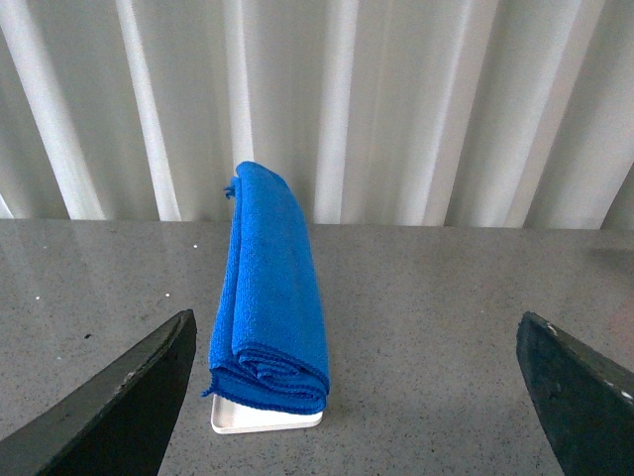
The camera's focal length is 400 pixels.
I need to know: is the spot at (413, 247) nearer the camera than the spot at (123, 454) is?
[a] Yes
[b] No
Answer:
b
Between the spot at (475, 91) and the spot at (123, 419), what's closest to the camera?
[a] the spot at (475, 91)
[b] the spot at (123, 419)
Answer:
b
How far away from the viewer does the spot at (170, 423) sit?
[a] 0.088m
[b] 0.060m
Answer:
a
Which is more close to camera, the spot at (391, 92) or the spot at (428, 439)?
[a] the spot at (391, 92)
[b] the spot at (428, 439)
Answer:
b
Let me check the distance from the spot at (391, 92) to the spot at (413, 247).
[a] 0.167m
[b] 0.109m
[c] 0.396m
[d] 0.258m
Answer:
d
